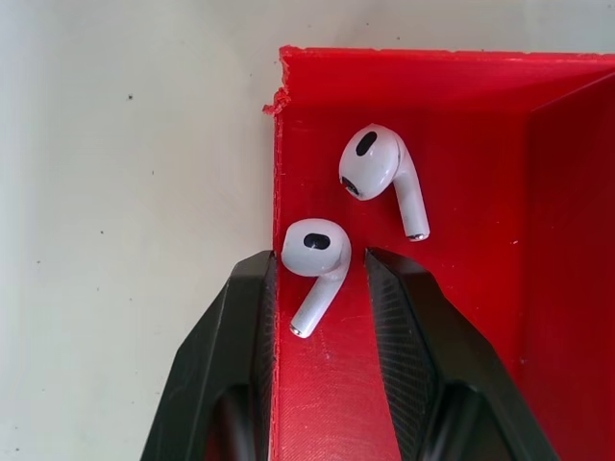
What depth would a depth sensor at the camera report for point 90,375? around 12.7 centimeters
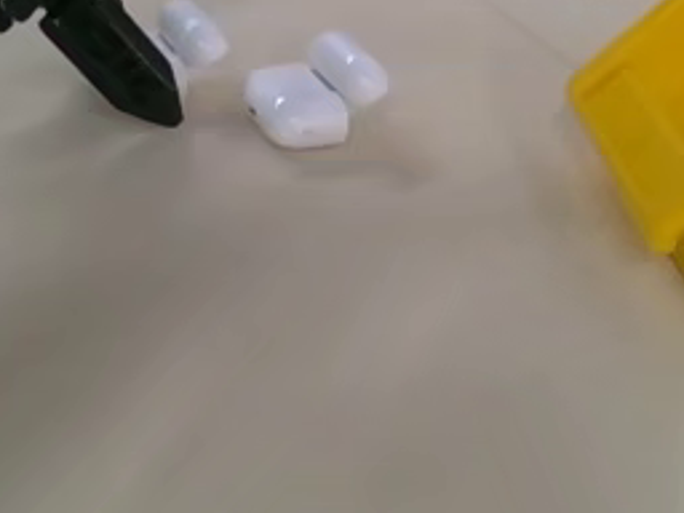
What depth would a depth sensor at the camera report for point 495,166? around 46.1 centimeters
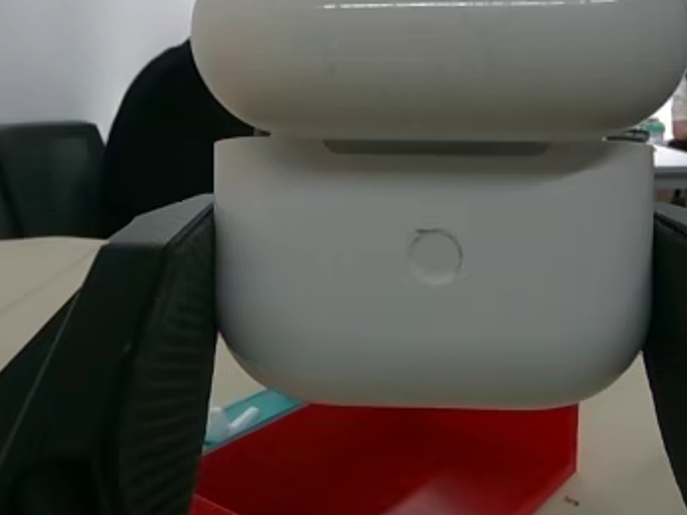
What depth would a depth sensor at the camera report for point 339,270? around 8.8 centimeters
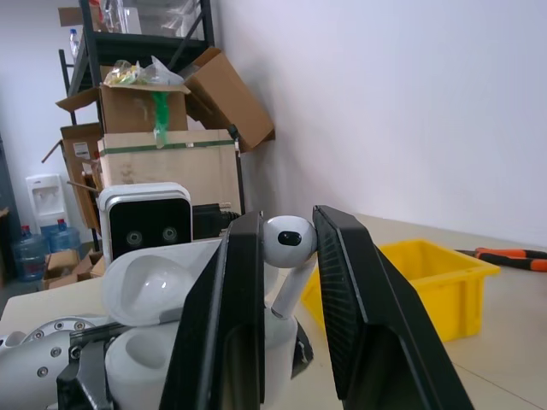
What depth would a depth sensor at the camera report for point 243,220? around 8.9 centimeters
